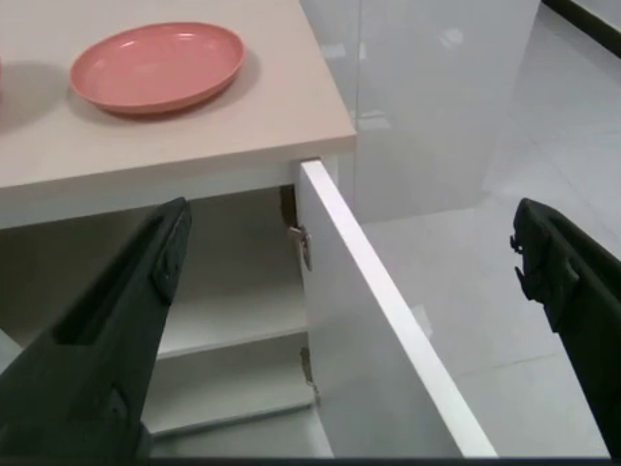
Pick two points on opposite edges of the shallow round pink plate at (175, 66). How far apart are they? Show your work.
Physical size ≈ 16.4 cm
Opposite edges: (70, 78), (243, 59)
Size in the image = sqrt((243 - 70)^2 + (78 - 59)^2) = 174 px
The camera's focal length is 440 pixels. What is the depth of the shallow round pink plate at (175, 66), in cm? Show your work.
Distance = focal length * physical size / size in the image = 440 * 16.4 / 174 = 41.5 cm
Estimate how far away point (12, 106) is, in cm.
41.1
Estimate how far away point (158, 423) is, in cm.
82.4
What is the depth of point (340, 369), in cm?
47.9
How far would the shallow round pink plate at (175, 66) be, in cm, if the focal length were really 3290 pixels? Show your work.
Distance = focal length * physical size / size in the image = 3290 * 16.4 / 174 = 310.1 cm
